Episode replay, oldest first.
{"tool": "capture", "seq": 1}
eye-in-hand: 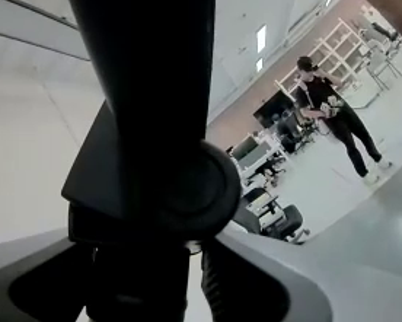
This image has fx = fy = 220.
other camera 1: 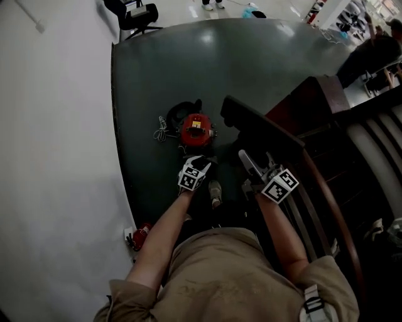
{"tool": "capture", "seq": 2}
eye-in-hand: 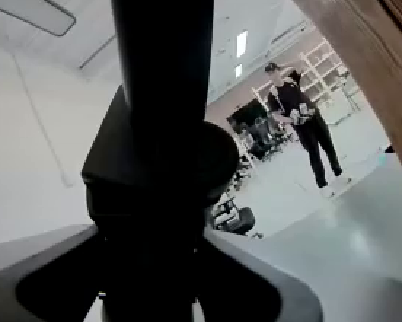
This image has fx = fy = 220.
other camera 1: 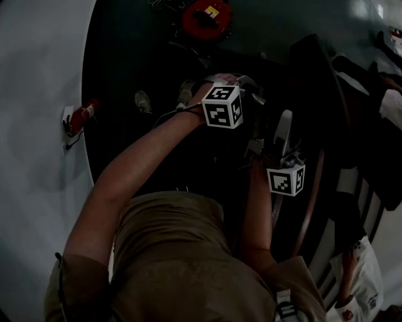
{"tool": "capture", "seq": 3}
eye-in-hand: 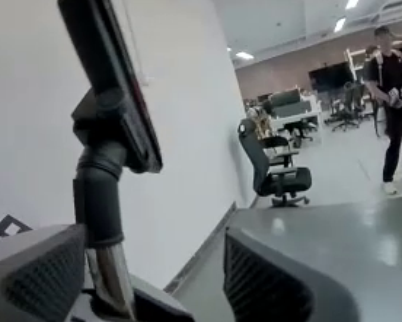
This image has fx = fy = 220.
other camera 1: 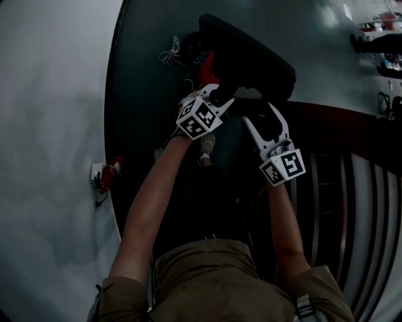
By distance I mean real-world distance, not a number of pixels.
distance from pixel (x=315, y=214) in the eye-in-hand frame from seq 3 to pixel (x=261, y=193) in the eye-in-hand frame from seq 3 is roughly 62 cm
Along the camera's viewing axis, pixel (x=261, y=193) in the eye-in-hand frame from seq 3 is 233 cm out.
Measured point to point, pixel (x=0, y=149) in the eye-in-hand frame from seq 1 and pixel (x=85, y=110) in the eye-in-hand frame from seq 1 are 97 cm apart.
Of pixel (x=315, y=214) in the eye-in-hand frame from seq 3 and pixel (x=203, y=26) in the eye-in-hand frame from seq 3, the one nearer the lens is pixel (x=315, y=214) in the eye-in-hand frame from seq 3.
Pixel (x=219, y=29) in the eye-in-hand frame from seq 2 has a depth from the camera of 322 cm.
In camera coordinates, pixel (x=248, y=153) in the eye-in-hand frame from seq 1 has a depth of 483 cm.
